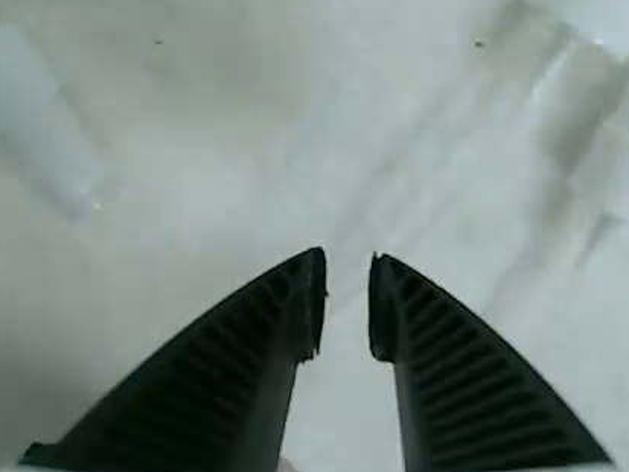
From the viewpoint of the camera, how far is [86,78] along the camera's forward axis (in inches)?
6.33

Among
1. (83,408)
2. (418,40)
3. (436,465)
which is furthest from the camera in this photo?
(83,408)

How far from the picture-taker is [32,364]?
20.1cm

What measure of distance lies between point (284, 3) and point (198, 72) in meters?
0.025

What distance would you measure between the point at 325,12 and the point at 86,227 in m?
0.081

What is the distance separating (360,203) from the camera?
0.167 metres

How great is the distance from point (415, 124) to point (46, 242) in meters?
0.099

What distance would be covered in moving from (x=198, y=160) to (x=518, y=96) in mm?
77

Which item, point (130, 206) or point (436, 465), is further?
point (130, 206)

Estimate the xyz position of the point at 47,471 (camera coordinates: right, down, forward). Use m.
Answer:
(-0.030, 0.027, 0.083)

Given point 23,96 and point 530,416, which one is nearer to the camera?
point 530,416

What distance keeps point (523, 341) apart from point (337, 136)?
0.075 meters

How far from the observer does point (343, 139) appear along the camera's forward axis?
160 millimetres

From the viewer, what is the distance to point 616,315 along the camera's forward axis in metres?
0.174

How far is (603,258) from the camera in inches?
6.57

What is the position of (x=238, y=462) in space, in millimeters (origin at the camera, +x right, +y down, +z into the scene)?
(-10, 29, 90)

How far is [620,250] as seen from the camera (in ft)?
0.543

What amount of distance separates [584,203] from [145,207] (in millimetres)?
107

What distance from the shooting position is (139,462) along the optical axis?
87 millimetres

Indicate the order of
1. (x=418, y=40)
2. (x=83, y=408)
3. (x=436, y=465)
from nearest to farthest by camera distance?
(x=436, y=465), (x=418, y=40), (x=83, y=408)

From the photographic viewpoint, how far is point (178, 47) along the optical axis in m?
0.155

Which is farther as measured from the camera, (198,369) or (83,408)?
(83,408)

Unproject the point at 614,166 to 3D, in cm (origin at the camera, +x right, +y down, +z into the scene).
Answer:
(6.3, -1.4, 13.9)
